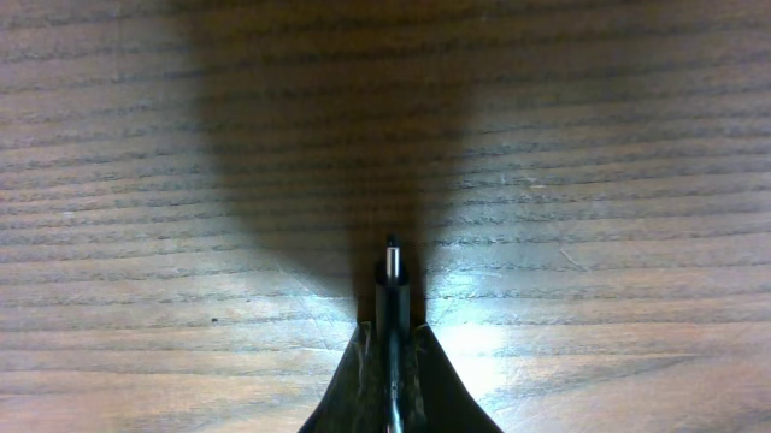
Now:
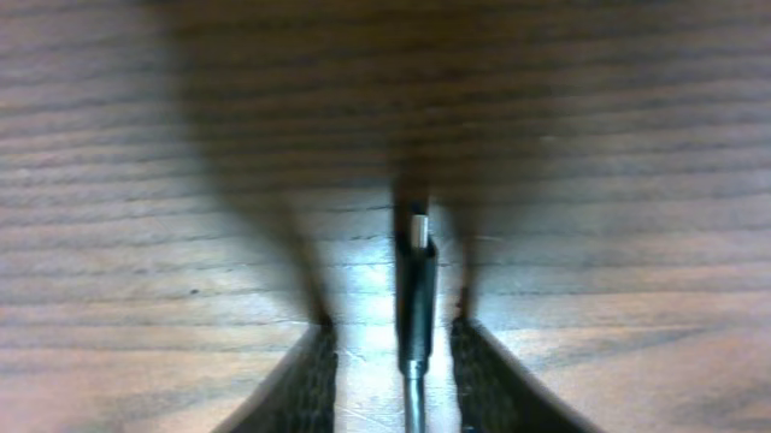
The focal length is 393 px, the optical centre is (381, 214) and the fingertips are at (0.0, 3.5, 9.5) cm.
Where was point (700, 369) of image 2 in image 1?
[691, 395]
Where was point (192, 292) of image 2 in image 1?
[212, 321]
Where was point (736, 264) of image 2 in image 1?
[718, 297]
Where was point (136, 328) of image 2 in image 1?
[158, 353]
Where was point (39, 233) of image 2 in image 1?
[76, 267]
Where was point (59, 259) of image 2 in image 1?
[93, 289]
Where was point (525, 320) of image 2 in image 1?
[523, 348]
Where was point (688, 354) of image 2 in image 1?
[677, 380]
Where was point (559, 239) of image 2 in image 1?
[551, 274]
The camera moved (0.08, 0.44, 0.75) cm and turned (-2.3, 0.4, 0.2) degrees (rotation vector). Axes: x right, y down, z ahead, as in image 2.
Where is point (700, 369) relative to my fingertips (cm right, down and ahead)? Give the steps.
In image 1: (691, 395)
Lens distortion: small
With the camera's turn undone = (691, 395) rotated by (2.3, -0.4, -0.2) degrees = (682, 374)
Disparity in x = 682 - 700 = -18 px
Pixels from centre = 682 - 381 = 301 px
Depth = (focal length × move right - pixels from centre × move ahead) / disparity = (393 × 0.08 - 301 × 0.75) / (-18) = (31.44 - 225.75) / (-18) = -194.31 / (-18) = 10.8 cm
Right of the camera = (x - centre x) × depth / focal length = (700 - 381) × 10.8 / 393 = 8.8 cm
Down from the camera = (y - centre y) × depth / focal length = (369 - 214) × 10.8 / 393 = 4.3 cm
Offset = (right, down, depth) - fingertips = (8.8, 4.3, 10.8) - (0.0, 3.5, 9.5) = (8.8, 0.8, 1.3) cm
Is that point where the fingertips would close? no
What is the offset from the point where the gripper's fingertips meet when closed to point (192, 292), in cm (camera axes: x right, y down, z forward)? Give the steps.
In image 1: (212, 321)
Lens distortion: small
With the camera's turn undone = (212, 321) rotated by (2.3, -0.4, -0.2) degrees = (211, 305)
Disparity in x = 211 - 192 = 19 px
Pixels from centre = 211 - 381 = -170 px
Depth = (focal length × move right - pixels from centre × move ahead) / disparity = (393 × 0.08 - (-170) × 0.75) / 19 = (31.44 - (-127.5)) / 19 = 158.94 / 19 = 8.4 cm
Right of the camera = (x - centre x) × depth / focal length = (192 - 381) × 8.4 / 393 = -4.0 cm
Down from the camera = (y - centre y) × depth / focal length = (292 - 214) × 8.4 / 393 = 1.7 cm
Offset = (right, down, depth) - fingertips = (-4.0, 1.7, 8.4) - (0.0, 3.5, 9.5) = (-4.0, -1.8, -1.1) cm
Is that point where the fingertips would close? no
